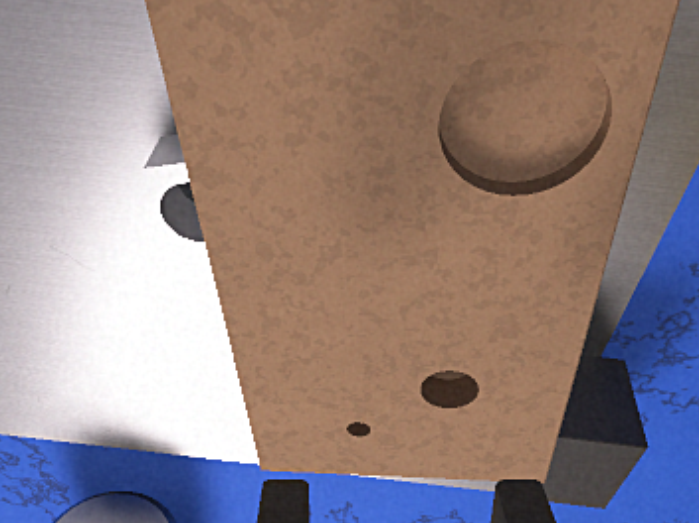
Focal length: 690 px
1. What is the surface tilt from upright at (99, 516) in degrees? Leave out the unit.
0
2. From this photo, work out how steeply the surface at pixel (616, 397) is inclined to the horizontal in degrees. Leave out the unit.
90
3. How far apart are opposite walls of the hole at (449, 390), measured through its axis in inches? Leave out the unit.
0.5
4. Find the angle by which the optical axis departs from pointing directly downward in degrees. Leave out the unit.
40
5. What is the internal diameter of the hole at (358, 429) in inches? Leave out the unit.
0.2
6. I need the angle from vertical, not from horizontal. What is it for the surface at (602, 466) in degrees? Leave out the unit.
90
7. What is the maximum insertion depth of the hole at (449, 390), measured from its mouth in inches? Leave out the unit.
0.3
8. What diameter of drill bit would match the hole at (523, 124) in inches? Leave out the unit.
1.0
